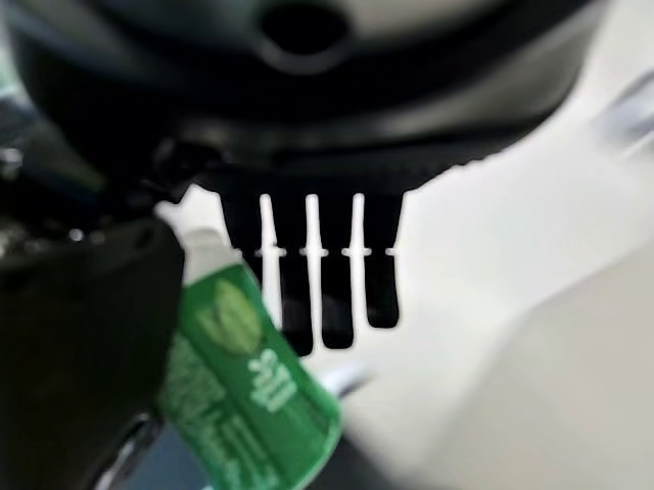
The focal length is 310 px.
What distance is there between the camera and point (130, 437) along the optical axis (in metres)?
0.06

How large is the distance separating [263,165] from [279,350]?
1.91 inches

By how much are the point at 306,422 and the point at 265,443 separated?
0.038 feet

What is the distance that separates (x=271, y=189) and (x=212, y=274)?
2.6 cm

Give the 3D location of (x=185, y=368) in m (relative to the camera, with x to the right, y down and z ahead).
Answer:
(-0.034, 0.027, 0.075)

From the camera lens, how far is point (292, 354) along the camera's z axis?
3.39 inches

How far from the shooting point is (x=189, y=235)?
0.08 meters

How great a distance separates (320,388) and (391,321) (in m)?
0.03

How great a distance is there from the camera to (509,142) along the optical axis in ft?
0.21

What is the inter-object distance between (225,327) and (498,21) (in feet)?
0.26

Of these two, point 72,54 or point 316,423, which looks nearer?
point 72,54

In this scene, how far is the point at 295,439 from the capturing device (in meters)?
0.08

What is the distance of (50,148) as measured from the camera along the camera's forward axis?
0.161ft

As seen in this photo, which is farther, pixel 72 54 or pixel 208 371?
pixel 208 371

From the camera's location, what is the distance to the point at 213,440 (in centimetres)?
7.8

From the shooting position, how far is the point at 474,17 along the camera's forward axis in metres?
0.05

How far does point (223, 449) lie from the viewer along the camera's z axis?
8.0 centimetres

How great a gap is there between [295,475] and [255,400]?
0.02 metres

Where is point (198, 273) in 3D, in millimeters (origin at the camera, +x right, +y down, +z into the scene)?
(-31, 4, 75)

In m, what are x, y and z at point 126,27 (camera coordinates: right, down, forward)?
(-0.026, -0.030, 0.040)

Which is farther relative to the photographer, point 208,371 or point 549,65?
point 208,371
